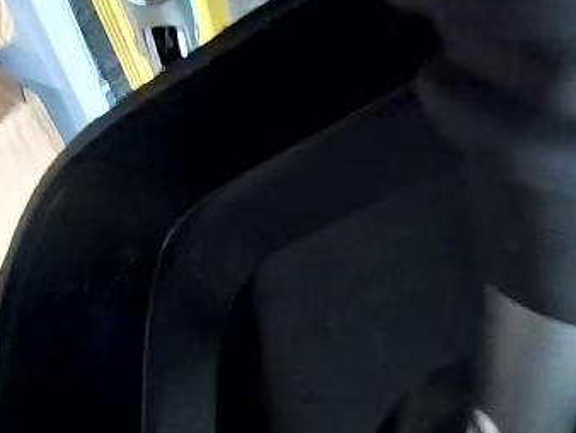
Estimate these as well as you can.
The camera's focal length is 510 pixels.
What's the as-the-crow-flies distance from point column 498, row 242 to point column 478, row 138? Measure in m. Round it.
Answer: 0.02 meters.
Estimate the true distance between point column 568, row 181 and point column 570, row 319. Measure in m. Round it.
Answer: 0.03 meters.
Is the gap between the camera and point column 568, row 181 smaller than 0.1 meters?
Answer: Yes.
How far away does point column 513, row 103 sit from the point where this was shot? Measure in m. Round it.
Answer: 0.06 meters.
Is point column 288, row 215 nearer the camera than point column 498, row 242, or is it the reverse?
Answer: Point column 498, row 242.
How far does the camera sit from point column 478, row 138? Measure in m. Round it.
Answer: 0.07 meters.
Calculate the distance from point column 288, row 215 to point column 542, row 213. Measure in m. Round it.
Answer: 0.12 meters.
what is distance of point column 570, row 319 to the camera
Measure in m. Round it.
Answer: 0.08 meters.
